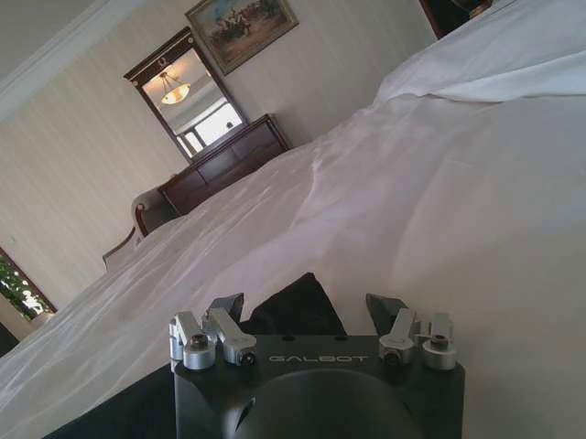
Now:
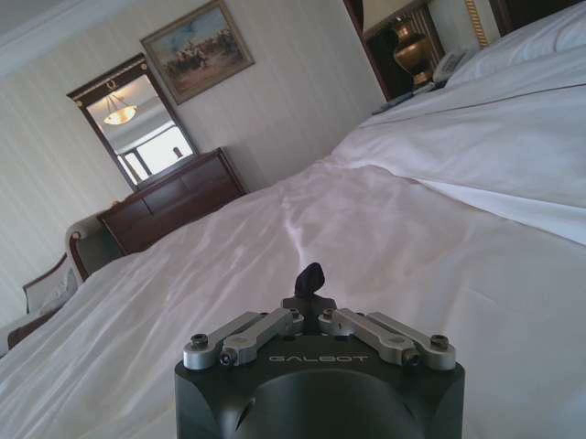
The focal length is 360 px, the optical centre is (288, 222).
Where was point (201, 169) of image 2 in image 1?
[251, 137]
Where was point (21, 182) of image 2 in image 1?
[93, 162]
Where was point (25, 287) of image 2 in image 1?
[104, 257]
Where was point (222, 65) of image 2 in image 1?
[265, 29]
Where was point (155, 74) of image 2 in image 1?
[201, 46]
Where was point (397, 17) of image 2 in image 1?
out of view
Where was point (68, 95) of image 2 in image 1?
[125, 76]
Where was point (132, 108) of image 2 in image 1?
[186, 86]
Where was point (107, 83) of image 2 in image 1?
[158, 61]
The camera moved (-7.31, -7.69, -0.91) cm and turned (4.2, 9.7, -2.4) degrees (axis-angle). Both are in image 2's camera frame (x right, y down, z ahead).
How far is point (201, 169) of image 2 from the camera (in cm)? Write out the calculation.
In image 1: (251, 137)
Lens distortion: small
Corrected for the turn = (251, 137) rotated by (-4.2, -9.7, 2.4) degrees = (192, 159)
Disparity in y = 159 - 169 = -10 px
Pixels from centre = 159 - 222 = -63 px
Depth = (focal length * move down - pixels from centre * move ahead) / disparity = (360 * (-7.69) - (-63) * (-0.91)) / (-10) = (-2768.4 - 57.33) / (-10) = -2825.73 / (-10) = 282.6 cm
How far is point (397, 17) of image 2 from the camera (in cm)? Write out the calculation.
In image 1: out of view, so can't triangulate
Depth ≈ 202.0 cm
